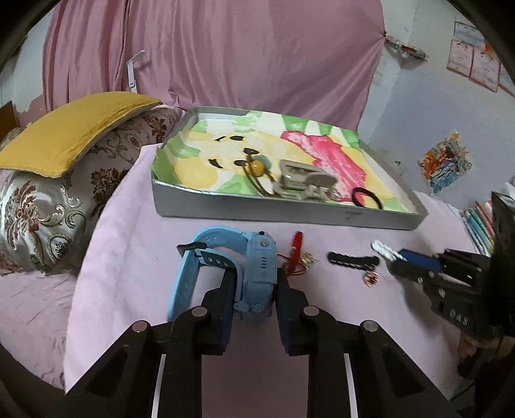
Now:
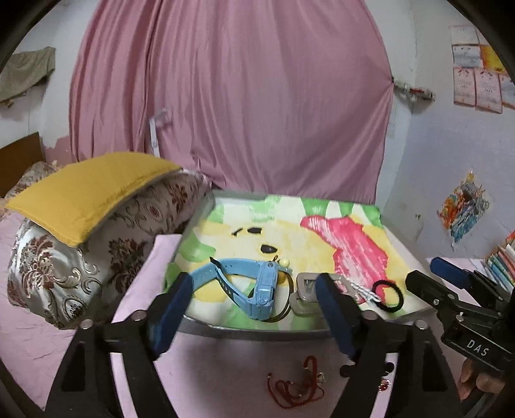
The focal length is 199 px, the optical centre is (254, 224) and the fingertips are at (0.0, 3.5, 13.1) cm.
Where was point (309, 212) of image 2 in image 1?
[289, 127]
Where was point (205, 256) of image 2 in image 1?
[190, 155]
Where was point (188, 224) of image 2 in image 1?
[174, 131]
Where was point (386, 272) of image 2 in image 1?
[365, 185]
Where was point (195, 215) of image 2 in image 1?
[179, 125]
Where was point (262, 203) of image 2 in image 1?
[243, 117]
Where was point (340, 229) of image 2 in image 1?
[319, 144]
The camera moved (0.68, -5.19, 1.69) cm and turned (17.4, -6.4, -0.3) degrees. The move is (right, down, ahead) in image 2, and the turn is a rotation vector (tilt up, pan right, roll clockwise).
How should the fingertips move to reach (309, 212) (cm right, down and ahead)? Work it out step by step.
Same point in image 1: (289, 127)
Lens distortion: too large to triangulate
Estimated depth: about 34.8 cm
Right of the camera: about 9.8 cm
Down from the camera: about -2.1 cm
From the fingertips = (right, down, depth) - fingertips = (9.8, -2.1, 34.8) - (0.0, 3.5, 13.1) = (9.8, -5.6, 21.7) cm
Between the fingers? no
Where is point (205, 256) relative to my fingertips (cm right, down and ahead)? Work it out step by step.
Same point in image 1: (190, 155)
Lens distortion: too large to triangulate
Estimated depth: about 23.2 cm
Right of the camera: about -6.0 cm
Down from the camera: about 3.9 cm
From the fingertips = (right, down, depth) - fingertips = (-6.0, 3.9, 23.2) - (0.0, 3.5, 13.1) = (-6.0, 0.4, 10.1) cm
Between the fingers? no
